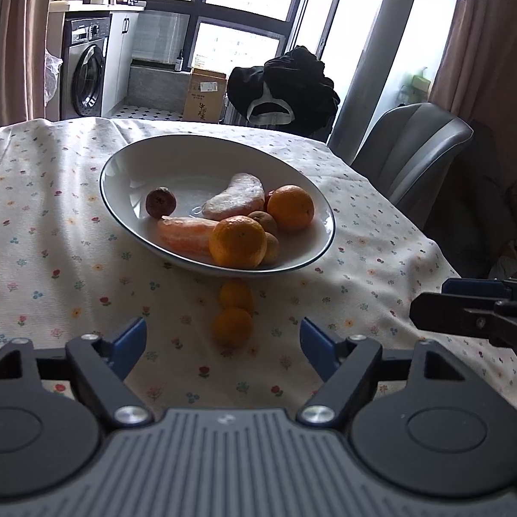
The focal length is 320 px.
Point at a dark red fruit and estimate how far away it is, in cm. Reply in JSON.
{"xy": [160, 202], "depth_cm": 25.9}
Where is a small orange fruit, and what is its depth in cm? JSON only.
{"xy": [292, 208], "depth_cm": 27.1}
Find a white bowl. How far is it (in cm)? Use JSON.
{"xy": [196, 167], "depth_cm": 33.2}
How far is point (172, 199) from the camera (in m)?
0.264
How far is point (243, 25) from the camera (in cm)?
222.5
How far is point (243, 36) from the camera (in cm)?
234.2
